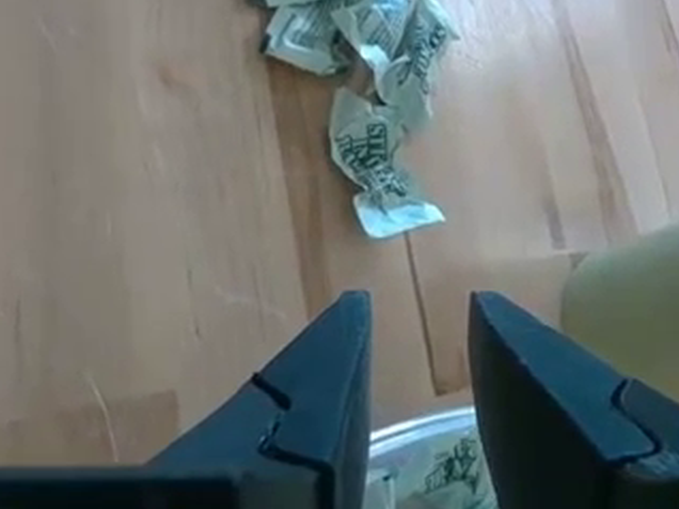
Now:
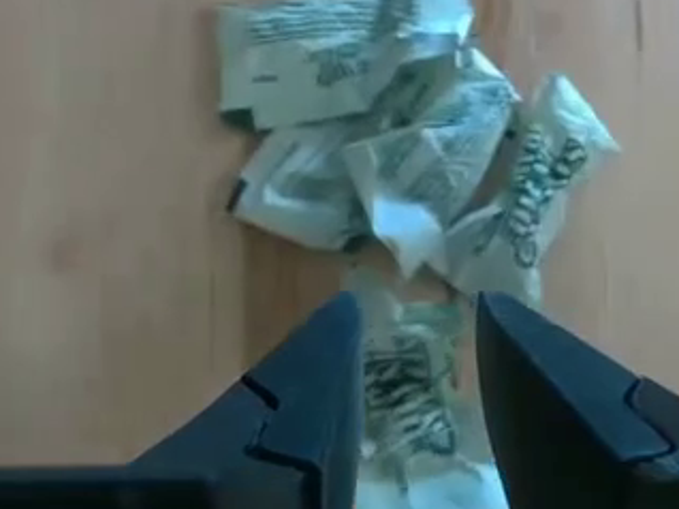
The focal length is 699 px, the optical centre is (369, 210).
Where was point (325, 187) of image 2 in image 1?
[315, 40]
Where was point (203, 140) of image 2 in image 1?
[236, 11]
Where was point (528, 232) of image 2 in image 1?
[425, 72]
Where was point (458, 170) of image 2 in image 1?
[392, 28]
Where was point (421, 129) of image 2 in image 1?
[371, 4]
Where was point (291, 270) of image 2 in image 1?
[298, 93]
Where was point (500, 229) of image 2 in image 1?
[412, 69]
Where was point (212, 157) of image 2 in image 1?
[243, 22]
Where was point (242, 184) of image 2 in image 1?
[268, 37]
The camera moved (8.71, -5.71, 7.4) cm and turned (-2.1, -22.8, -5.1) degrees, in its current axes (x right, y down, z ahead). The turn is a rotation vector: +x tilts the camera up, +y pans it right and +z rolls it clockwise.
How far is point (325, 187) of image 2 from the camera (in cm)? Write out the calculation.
In image 1: (315, 40)
Lens distortion: small
With the camera's turn undone = (315, 40) rotated by (2.1, 22.8, 5.1) degrees = (620, 11)
Shift in x = 620 - 325 = 295 px
Pixels from centre = 620 - 369 = 251 px
Depth = (focal length * move right - pixels from centre * move ahead) / shift = (699 * 8.71 - 251 * 7.4) / 295 = (6088.29 - 1857.4) / 295 = 4230.89 / 295 = 14.3 cm
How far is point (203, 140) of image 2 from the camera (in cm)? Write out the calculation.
In image 1: (236, 11)
Lens distortion: small
With the camera's turn undone = (236, 11) rotated by (2.1, 22.8, 5.1) degrees = (538, -18)
Shift in x = 538 - 203 = 335 px
Pixels from centre = 538 - 369 = 169 px
Depth = (focal length * move right - pixels from centre * move ahead) / shift = (699 * 8.71 - 169 * 7.4) / 335 = (6088.29 - 1250.6) / 335 = 4837.69 / 335 = 14.4 cm
